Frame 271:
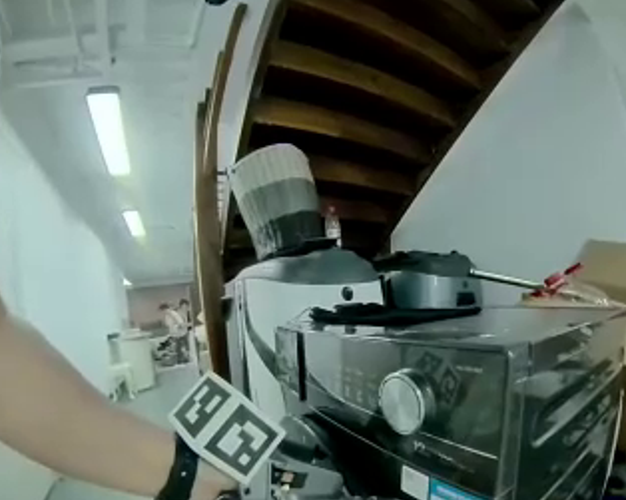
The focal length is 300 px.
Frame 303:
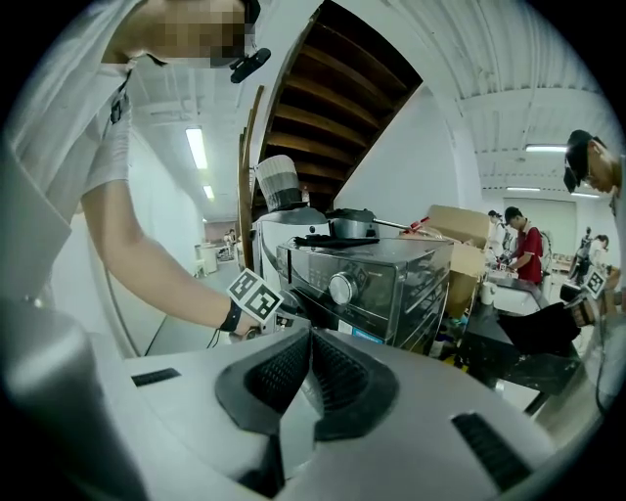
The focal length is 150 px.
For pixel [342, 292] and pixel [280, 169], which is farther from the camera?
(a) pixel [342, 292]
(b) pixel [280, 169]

b

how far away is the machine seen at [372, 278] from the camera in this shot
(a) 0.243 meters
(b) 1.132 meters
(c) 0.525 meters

a

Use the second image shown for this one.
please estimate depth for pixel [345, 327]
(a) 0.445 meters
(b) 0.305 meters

b

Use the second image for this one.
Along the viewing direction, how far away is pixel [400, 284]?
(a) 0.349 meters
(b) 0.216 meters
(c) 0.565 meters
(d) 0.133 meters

b

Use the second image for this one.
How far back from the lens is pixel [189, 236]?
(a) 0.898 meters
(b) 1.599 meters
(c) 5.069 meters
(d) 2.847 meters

d

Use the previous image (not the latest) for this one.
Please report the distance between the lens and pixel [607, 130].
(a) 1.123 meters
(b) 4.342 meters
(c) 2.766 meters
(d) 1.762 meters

a

